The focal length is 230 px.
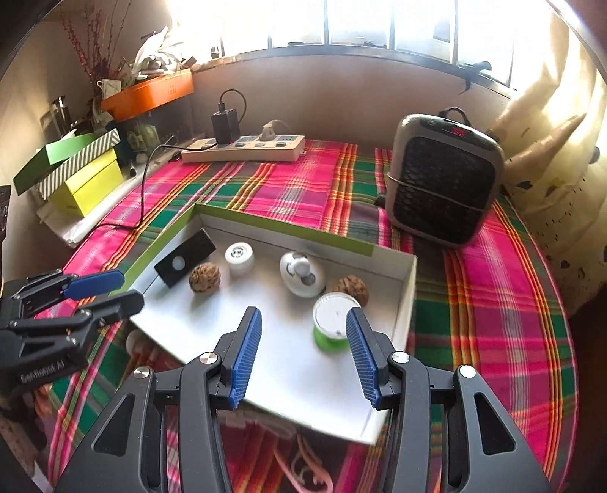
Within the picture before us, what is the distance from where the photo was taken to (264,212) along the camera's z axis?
28.0cm

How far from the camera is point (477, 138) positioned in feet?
0.476

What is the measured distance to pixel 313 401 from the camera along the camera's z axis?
13.9 cm

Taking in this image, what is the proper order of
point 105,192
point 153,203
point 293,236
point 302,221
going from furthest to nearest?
point 105,192
point 153,203
point 302,221
point 293,236

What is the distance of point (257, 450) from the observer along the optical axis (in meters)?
0.115

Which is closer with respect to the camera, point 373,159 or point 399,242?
point 399,242

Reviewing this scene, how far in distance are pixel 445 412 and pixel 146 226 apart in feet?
1.207

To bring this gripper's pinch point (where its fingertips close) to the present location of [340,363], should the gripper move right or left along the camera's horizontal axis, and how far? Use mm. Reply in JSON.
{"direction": "right", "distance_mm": 28}

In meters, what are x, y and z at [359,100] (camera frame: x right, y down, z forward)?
(0.125, -0.330, 0.411)

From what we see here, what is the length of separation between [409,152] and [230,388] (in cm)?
22.2

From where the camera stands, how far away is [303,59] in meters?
0.382

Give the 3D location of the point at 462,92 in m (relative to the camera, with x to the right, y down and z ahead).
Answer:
(0.328, -0.330, 0.301)

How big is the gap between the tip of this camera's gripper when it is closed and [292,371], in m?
0.056

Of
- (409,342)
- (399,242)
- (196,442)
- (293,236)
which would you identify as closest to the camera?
(196,442)

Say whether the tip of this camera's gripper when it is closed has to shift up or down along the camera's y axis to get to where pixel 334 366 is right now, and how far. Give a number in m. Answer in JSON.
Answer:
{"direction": "down", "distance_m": 0.045}

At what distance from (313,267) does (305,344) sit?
0.214ft

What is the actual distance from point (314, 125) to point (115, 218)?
460 mm

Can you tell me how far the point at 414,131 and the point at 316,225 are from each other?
5.81 inches

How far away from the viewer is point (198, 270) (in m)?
0.189

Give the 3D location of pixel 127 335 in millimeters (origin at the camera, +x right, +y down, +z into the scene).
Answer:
(-170, 80, 172)

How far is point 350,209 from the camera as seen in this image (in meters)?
0.280

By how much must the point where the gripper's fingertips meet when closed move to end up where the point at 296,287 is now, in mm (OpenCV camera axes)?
(-5, -10, 57)

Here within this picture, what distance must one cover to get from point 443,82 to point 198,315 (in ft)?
1.849

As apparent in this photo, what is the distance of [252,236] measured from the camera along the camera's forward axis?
0.797 feet

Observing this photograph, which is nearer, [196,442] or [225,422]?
[196,442]

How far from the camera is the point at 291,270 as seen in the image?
19.0 centimetres
